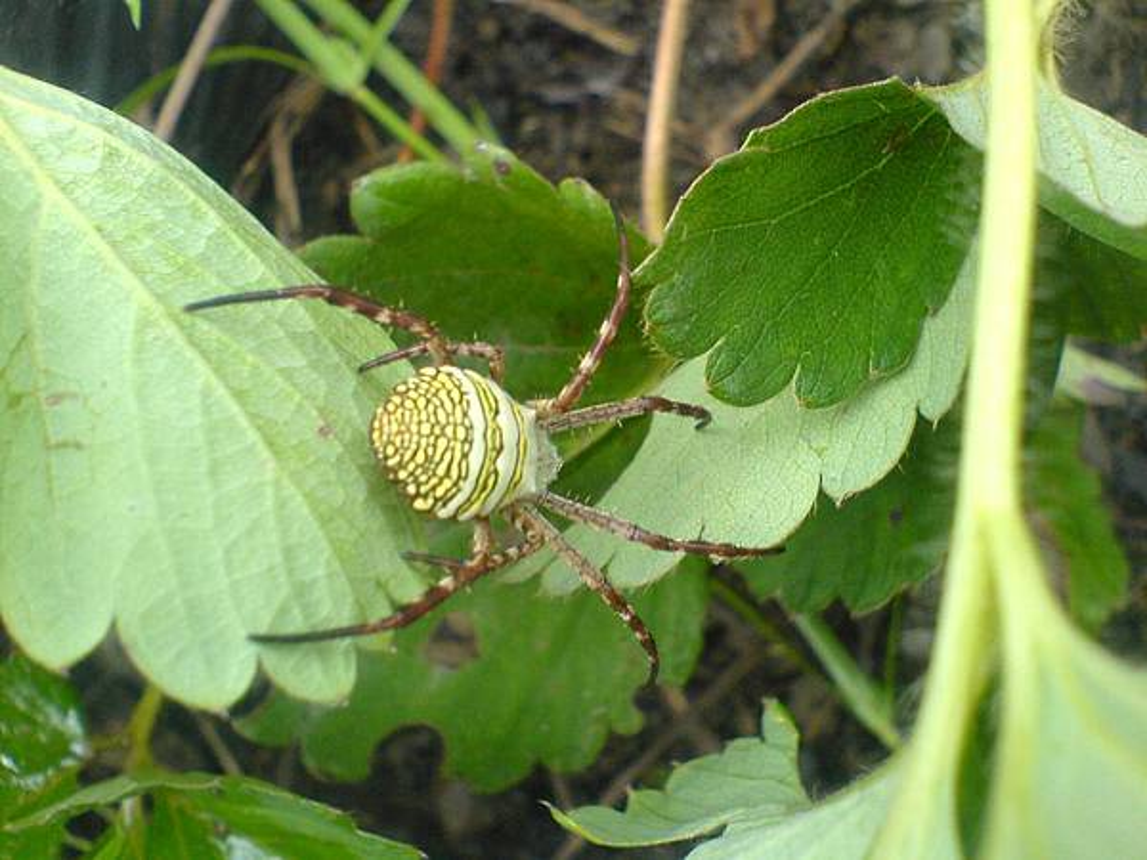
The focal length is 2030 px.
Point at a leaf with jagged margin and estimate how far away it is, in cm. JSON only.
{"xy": [503, 685], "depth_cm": 16.2}
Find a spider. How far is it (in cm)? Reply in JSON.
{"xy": [490, 455], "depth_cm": 13.9}
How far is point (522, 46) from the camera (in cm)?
18.4
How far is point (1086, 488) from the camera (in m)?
0.165
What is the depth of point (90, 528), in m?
0.115
